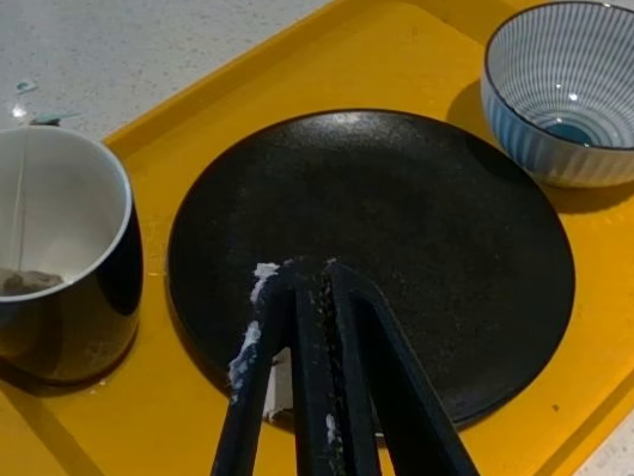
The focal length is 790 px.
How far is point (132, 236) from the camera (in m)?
0.314
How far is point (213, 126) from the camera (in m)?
0.476
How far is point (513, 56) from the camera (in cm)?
44.9
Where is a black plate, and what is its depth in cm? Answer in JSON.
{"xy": [375, 189], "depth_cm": 43.6}
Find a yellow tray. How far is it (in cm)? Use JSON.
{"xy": [93, 456], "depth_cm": 35.8}
